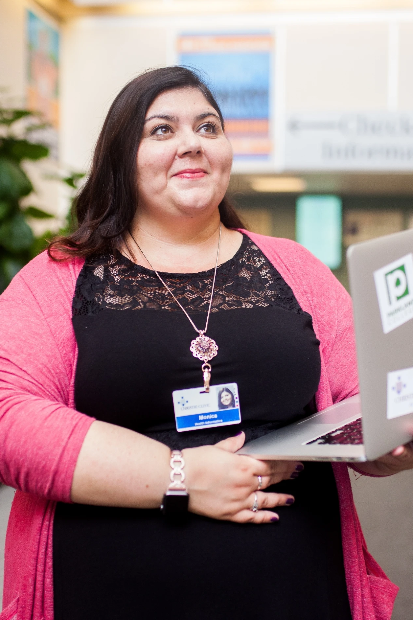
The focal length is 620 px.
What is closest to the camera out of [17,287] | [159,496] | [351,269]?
[351,269]

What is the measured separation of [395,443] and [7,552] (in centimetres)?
68

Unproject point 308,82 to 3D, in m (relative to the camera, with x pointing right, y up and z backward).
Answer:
(0.92, 2.05, -5.67)

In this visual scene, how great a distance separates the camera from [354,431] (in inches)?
34.0

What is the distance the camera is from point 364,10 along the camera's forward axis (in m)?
5.58

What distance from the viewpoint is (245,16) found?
5699 millimetres

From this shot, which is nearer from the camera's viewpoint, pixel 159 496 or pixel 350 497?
pixel 159 496

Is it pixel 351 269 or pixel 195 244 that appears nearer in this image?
pixel 351 269

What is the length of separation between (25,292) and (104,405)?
0.75 feet

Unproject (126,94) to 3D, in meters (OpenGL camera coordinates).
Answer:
(-0.14, 0.39, -1.14)

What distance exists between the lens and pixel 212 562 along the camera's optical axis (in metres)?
0.95

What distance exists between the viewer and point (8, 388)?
3.00 feet

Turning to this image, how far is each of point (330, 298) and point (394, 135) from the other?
487cm

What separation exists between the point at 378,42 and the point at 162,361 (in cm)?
543

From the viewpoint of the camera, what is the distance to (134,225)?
46.5 inches

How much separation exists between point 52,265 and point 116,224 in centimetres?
15

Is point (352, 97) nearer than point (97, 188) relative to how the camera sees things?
No

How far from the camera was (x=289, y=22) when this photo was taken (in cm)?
567

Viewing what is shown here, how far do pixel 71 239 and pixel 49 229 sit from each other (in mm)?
4416

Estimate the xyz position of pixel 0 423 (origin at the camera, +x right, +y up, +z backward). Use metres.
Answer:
(-0.29, -0.16, -0.88)

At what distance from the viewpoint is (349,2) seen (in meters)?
5.48

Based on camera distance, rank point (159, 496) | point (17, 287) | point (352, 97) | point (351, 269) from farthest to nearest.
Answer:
point (352, 97)
point (17, 287)
point (159, 496)
point (351, 269)

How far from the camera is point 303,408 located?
3.50ft
